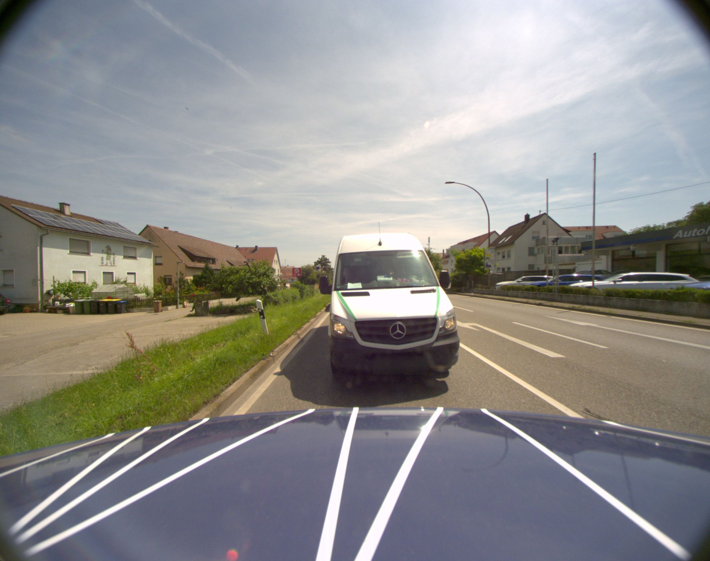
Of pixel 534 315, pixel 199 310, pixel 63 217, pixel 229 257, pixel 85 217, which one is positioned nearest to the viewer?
pixel 534 315

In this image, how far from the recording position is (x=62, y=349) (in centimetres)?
900

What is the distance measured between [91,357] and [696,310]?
1877 centimetres

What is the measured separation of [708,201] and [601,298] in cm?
4363

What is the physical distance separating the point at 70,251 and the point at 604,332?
34.7m

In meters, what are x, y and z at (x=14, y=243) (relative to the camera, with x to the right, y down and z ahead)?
(-26.29, -3.03, 19.18)

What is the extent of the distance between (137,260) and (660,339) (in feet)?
127

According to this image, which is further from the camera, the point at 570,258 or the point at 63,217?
the point at 570,258

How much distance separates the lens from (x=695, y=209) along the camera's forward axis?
33.9 metres

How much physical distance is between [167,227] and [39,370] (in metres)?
39.9

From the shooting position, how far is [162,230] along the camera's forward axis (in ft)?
122

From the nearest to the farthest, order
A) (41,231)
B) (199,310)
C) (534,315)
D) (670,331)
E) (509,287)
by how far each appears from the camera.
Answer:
1. (670,331)
2. (534,315)
3. (199,310)
4. (509,287)
5. (41,231)

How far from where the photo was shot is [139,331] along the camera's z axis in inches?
476

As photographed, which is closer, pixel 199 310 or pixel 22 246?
pixel 199 310

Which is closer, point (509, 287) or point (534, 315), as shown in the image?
point (534, 315)

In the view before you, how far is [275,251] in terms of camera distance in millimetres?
72214

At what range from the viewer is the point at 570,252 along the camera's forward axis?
124 feet

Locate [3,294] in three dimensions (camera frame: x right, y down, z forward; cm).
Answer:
(-2710, 88, 1914)

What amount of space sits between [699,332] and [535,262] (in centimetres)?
3954

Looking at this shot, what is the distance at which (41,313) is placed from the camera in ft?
63.4

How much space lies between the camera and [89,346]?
9.30 meters

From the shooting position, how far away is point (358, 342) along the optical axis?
10.9 ft

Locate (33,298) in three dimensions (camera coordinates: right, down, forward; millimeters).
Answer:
(-24983, 1197, 19270)
